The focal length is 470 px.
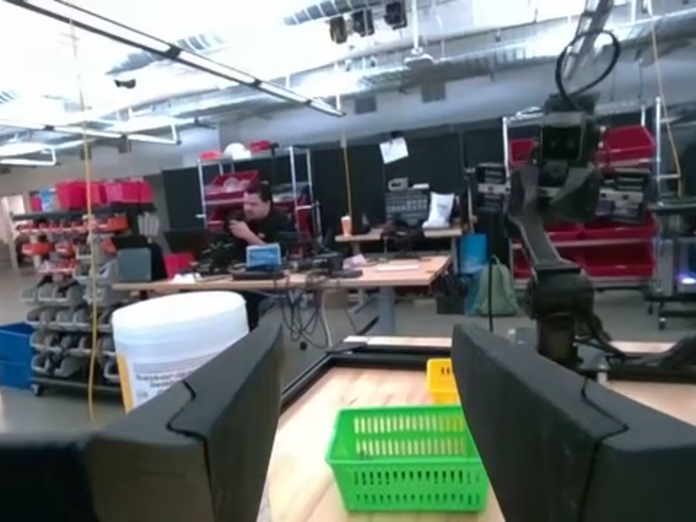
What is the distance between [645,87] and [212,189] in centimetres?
432.9

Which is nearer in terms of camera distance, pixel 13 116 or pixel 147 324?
pixel 147 324

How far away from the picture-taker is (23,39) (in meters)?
3.734

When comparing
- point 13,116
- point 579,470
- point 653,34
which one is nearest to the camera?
point 579,470

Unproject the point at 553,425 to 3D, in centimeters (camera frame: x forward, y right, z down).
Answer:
(6.8, 2.9, 2.4)

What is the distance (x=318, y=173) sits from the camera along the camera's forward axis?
5.126 m

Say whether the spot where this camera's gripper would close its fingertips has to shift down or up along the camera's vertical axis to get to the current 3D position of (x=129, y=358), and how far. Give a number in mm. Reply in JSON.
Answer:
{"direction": "down", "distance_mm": 52}

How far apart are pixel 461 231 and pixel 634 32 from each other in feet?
7.736

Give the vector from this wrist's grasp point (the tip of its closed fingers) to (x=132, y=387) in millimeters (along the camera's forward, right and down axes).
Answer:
(229, -165, 74)

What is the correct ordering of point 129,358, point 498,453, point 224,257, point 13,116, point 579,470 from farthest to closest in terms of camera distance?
point 13,116, point 224,257, point 129,358, point 498,453, point 579,470

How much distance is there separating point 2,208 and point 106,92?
1.797 meters

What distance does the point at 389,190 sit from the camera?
15.939ft

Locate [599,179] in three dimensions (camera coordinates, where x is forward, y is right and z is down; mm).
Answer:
(510, 268, -87)

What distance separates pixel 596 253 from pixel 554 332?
3.628 metres

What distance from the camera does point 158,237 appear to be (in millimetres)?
2939

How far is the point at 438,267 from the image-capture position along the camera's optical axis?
2.243 metres

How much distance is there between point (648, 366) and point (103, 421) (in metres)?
2.795

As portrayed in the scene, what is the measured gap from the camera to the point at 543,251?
2.360ft

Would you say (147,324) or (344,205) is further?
(344,205)

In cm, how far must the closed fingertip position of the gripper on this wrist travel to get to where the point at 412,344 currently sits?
79.4

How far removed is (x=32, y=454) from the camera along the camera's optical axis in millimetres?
34

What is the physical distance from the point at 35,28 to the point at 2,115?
1547 millimetres

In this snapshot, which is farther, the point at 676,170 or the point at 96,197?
the point at 676,170

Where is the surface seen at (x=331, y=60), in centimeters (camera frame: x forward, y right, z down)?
(453.3, -16.4, -193.7)

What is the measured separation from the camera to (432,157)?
4906 mm

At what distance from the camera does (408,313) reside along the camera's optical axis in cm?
364.0

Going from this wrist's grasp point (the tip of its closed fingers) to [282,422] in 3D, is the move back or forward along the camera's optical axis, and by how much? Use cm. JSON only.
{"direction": "forward", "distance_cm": 50.6}
